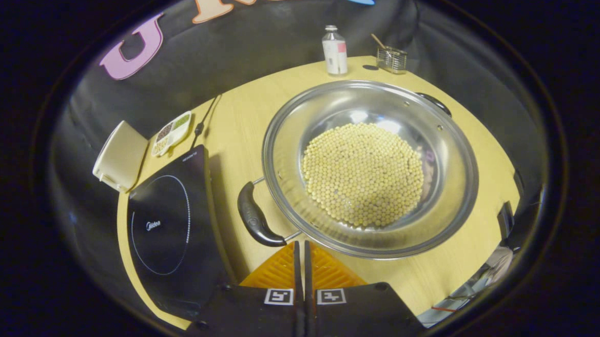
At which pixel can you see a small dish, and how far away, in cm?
(171, 133), 36.5 cm

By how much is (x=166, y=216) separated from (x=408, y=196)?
0.364 meters

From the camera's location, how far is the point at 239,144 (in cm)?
30.7

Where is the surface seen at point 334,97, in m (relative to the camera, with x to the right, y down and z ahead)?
(0.055, -0.130, 0.238)

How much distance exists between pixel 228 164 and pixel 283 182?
0.493 ft

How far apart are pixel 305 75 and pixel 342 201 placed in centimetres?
42.9

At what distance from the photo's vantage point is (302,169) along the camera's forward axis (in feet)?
0.791

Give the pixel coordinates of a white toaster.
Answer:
(121, 155)

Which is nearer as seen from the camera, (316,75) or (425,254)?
(425,254)

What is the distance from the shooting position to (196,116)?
0.414 meters

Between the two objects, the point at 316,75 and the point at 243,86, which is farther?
the point at 243,86

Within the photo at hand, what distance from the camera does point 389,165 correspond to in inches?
8.69

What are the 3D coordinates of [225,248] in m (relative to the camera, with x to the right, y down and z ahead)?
(-0.112, 0.133, 0.200)

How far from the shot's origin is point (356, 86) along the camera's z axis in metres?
0.226

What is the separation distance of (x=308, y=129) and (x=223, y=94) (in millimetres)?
406

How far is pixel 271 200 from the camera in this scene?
0.232 metres

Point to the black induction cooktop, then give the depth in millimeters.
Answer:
(169, 232), 166 millimeters

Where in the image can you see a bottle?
(334, 51)

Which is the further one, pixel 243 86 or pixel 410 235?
pixel 243 86

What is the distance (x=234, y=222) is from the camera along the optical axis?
0.221 m

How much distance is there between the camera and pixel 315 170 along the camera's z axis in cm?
24.2

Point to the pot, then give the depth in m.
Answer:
(369,166), 0.228 m

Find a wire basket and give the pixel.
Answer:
[391, 60]
